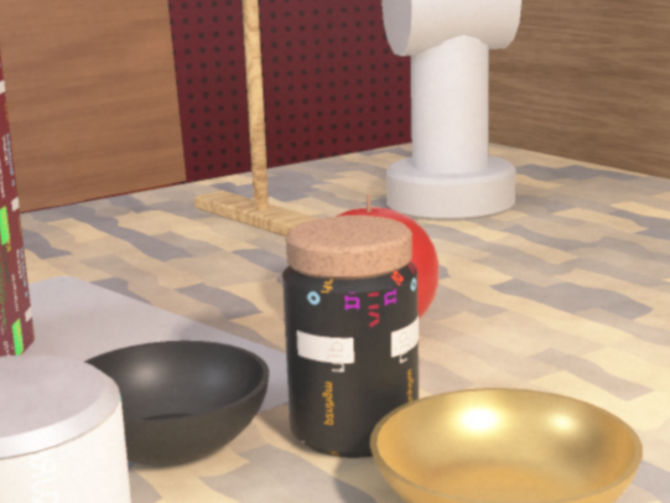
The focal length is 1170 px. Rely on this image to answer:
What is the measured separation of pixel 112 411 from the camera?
1.146ft

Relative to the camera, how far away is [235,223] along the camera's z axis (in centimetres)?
96.7

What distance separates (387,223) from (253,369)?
0.333ft

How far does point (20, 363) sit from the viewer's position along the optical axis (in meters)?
0.379

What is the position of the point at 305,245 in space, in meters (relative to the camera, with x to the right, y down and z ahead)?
(-0.013, -0.003, 0.525)

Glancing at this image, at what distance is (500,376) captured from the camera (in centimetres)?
63.8

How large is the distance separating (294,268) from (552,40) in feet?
2.252

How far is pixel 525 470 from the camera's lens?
1.717ft

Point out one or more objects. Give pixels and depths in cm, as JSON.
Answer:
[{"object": "jar", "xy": [349, 330], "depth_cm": 52.4}, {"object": "bowl", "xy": [183, 392], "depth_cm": 60.1}]

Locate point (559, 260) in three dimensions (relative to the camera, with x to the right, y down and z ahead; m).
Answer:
(0.159, 0.007, 0.836)

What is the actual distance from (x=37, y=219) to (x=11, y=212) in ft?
1.094

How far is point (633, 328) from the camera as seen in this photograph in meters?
0.701

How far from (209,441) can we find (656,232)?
488 mm

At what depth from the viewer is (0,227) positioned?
0.658 m

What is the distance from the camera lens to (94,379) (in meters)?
0.364
